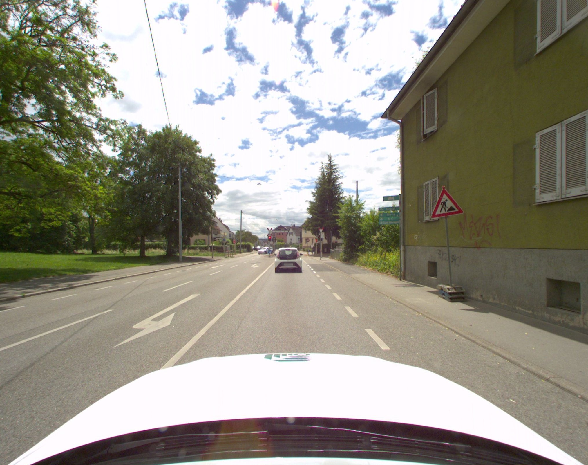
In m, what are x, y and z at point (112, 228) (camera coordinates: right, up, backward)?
(-19.27, 0.42, -29.04)

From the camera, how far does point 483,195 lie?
707cm

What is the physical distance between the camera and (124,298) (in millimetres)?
8623

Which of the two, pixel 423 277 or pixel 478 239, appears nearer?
pixel 478 239

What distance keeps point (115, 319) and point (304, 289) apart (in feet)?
19.2

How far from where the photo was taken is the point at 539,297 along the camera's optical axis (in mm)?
5463

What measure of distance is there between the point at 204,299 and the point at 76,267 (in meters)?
17.8

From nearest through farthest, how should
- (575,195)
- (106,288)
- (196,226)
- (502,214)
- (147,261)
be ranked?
(575,195) → (502,214) → (106,288) → (147,261) → (196,226)

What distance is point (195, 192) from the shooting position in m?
32.2

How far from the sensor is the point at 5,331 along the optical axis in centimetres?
503

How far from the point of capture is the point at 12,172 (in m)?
11.6

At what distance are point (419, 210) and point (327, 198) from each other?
4265cm

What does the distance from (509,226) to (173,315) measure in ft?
24.9

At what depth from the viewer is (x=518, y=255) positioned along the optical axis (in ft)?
19.6

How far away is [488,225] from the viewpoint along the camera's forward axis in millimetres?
6854

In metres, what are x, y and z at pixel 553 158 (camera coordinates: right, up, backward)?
(4.56, 1.28, -5.23)

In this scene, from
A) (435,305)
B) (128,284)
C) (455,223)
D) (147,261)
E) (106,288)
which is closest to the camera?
(435,305)

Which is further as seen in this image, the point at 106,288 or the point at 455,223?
the point at 106,288

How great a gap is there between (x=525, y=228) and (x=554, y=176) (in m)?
1.07

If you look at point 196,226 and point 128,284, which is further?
point 196,226

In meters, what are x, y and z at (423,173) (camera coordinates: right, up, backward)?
(4.47, 1.99, -10.06)

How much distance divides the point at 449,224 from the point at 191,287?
29.7ft

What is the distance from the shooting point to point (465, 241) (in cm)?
771
